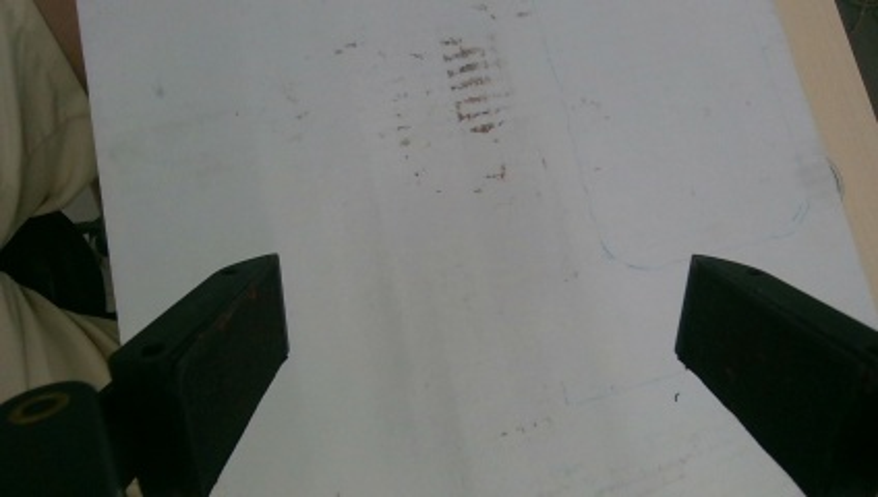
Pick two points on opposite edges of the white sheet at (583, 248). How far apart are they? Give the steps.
True size: about 51.5 cm
Edges: (110, 248), (854, 248)
Apparent size = 854 - 110 = 744 px
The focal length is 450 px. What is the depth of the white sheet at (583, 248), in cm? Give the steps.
Distance from the camera = focal length * true size / apparent size = 450 * 51.5 / 744 = 31.1 cm
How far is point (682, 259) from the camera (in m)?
0.316
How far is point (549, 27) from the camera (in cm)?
32.8
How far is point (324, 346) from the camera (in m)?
0.271
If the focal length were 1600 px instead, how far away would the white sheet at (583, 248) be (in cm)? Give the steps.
Distance from the camera = focal length * true size / apparent size = 1600 * 51.5 / 744 = 110.8 cm
